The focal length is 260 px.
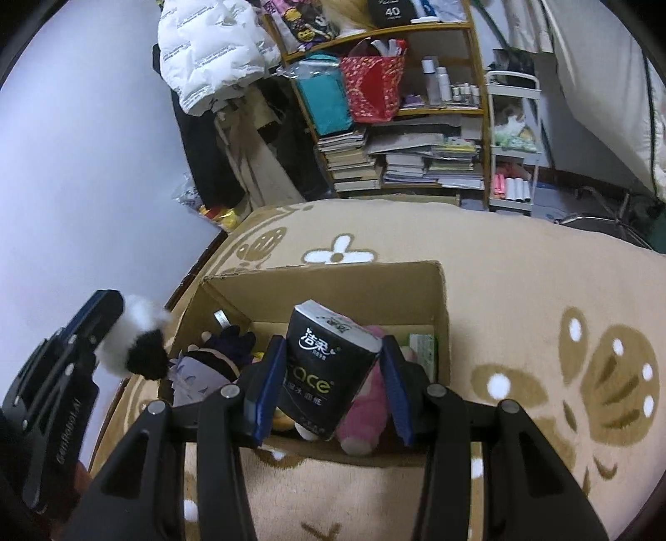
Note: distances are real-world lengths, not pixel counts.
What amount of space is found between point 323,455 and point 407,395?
0.098m

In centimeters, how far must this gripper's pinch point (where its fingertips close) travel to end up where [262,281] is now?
13.5

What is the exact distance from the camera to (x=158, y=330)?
0.129 meters

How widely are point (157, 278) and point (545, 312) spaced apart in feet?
4.347

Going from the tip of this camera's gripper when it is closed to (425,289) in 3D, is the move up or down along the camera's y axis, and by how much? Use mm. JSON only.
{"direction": "up", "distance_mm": 25}

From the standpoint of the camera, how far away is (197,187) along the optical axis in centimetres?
92.8

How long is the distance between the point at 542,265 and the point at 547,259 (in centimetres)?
1.7

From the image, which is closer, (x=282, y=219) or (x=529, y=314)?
(x=529, y=314)

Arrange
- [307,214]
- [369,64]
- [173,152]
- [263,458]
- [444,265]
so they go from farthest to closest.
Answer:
[173,152] > [369,64] > [307,214] > [444,265] > [263,458]

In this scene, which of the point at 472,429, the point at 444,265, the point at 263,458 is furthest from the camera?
the point at 444,265

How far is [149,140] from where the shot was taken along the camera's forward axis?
0.791 metres

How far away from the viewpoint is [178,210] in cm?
102.2

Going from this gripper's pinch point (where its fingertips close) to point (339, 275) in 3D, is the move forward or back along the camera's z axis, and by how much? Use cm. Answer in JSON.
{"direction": "forward", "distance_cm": 8.5}

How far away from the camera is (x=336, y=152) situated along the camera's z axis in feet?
3.104

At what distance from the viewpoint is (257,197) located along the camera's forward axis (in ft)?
3.579

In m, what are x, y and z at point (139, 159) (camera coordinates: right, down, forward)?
(-0.838, -0.502, 0.784)

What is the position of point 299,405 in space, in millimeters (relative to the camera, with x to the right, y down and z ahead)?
(-17, 64, 116)

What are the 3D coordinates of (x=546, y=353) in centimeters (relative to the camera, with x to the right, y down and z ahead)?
(22.7, 8.3, 19.3)

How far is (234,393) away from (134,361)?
10.4 centimetres

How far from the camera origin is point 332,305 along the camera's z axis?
25.7 cm

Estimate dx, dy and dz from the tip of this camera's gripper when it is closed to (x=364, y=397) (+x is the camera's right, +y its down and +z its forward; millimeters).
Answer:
(21, 49, 36)

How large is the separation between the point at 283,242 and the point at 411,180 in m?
0.733

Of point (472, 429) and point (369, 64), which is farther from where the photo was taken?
point (369, 64)

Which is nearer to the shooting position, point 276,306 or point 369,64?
point 276,306

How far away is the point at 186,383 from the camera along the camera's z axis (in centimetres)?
18.7

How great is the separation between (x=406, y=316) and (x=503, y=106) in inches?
38.84

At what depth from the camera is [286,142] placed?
0.995 m
